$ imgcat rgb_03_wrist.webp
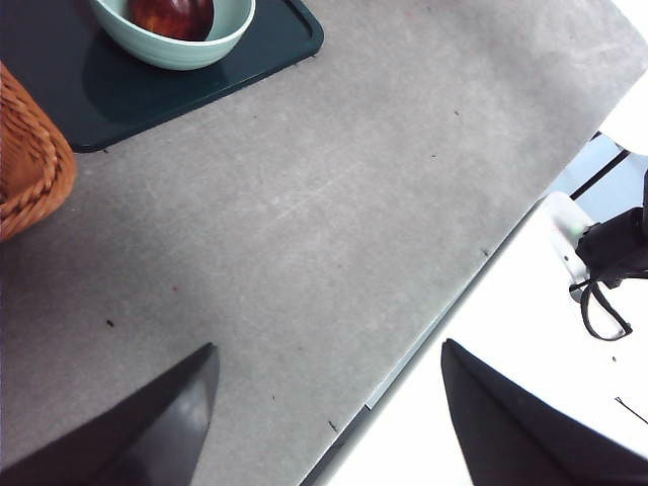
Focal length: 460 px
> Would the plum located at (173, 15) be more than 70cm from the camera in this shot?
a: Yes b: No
b
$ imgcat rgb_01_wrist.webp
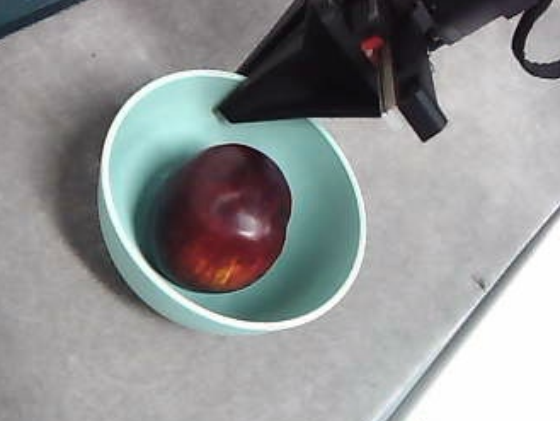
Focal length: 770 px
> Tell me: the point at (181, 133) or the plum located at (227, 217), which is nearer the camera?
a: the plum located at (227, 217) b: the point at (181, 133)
a
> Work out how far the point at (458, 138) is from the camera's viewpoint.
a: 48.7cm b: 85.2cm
a
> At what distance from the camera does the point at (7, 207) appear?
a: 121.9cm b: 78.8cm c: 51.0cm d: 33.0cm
d
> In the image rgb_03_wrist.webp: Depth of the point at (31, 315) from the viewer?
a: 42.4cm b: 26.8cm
b
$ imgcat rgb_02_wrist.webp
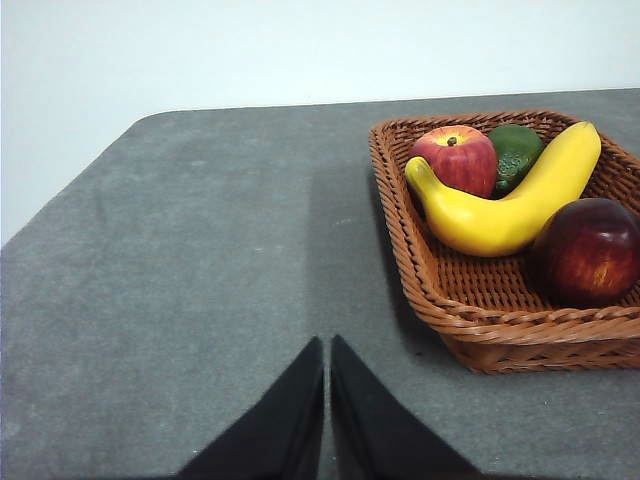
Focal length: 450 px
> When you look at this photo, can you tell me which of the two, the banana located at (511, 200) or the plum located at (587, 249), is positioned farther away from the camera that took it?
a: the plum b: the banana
b
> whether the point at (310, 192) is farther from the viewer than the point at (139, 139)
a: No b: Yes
a
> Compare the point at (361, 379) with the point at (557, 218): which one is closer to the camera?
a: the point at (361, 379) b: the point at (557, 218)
a
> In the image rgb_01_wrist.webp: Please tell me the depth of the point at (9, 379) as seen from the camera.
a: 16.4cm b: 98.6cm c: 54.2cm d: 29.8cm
d
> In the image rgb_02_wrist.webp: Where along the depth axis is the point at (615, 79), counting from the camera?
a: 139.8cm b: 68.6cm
b
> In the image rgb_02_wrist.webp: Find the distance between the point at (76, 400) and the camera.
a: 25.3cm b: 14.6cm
a
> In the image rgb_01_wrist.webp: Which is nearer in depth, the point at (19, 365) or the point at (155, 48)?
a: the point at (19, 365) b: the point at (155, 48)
a
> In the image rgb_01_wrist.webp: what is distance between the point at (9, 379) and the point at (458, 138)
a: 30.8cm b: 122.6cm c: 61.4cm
a
